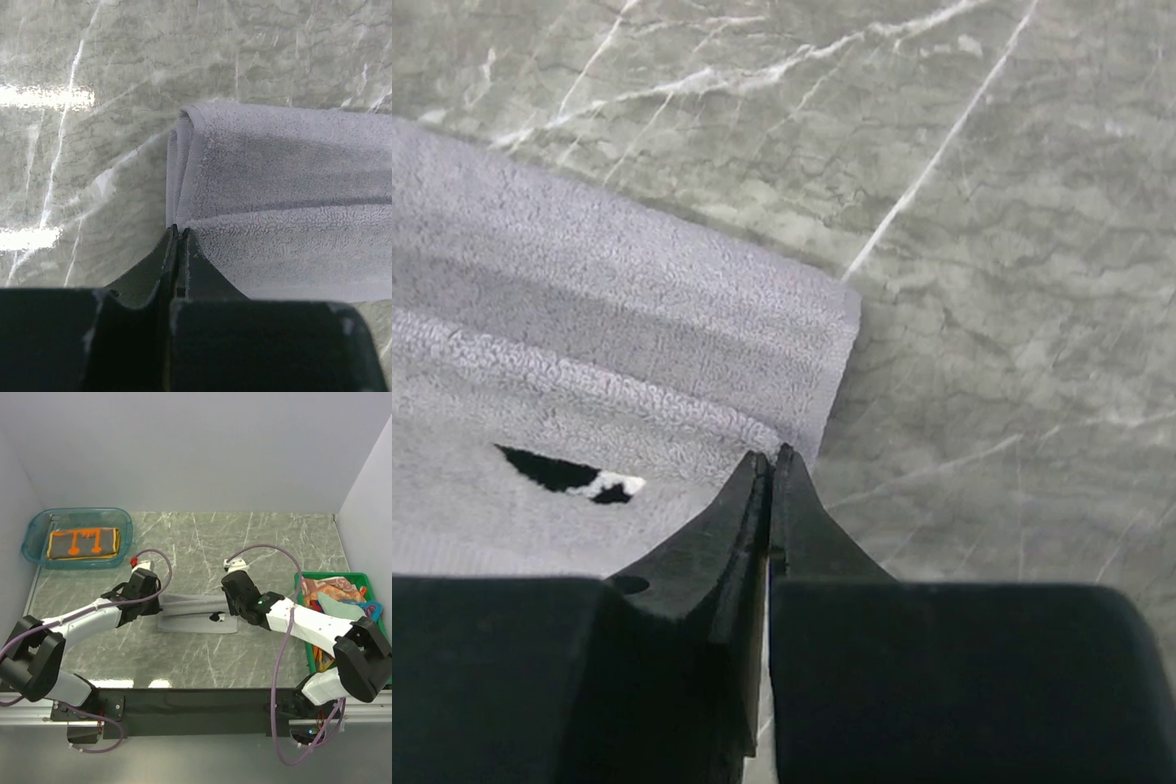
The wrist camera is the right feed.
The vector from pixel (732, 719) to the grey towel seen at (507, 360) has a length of 14.9 centimeters.
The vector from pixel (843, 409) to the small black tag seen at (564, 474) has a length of 9.3 centimeters.
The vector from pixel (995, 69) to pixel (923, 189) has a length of 4.7 centimeters.
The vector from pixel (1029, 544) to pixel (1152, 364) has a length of 7.9 centimeters.
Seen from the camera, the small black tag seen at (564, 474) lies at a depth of 20.2 centimeters.
